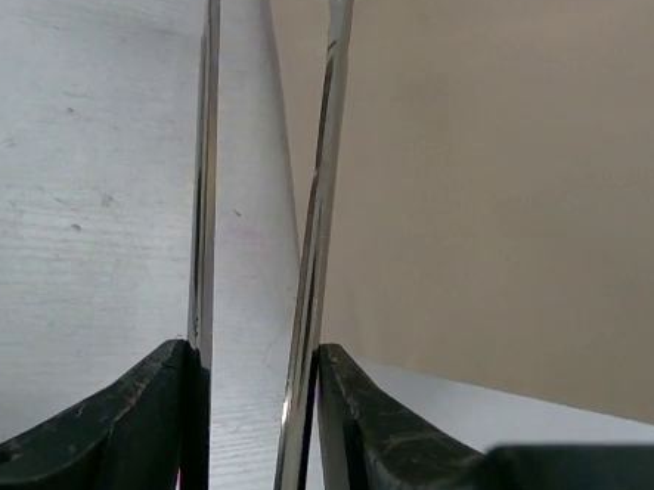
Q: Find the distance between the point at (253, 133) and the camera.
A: 313 mm
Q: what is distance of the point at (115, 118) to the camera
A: 279 mm
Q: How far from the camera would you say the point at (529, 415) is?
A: 385 mm
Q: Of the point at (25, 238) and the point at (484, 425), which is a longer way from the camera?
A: the point at (484, 425)
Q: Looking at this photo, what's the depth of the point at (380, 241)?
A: 262 mm
